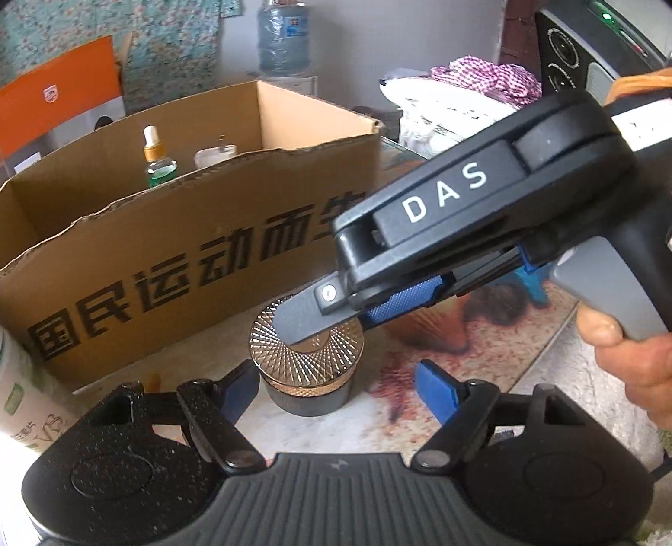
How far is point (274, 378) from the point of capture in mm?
139

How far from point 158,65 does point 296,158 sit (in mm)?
1626

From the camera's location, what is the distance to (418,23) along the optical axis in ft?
5.567

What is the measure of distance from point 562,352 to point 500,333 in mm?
61

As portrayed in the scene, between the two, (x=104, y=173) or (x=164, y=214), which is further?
(x=104, y=173)

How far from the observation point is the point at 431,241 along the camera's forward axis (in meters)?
0.067

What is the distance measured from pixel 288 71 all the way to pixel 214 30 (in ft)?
1.536

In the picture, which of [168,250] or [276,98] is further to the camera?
[276,98]

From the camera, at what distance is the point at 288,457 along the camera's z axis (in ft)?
0.196

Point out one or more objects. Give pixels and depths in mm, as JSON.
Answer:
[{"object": "cardboard box", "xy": [184, 254], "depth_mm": 169}]

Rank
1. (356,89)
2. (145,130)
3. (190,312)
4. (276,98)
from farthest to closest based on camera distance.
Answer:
1. (356,89)
2. (276,98)
3. (145,130)
4. (190,312)

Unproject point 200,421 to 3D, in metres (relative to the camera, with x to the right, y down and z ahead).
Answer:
(-0.036, 0.038, 0.073)

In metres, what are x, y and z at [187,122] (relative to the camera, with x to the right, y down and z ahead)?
(-0.165, -0.171, 0.306)

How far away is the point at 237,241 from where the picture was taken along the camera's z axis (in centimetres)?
18.6

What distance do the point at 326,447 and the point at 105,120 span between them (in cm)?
108.0

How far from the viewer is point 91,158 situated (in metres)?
0.258

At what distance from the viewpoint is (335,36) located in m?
1.537

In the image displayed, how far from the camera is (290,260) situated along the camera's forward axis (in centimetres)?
22.5
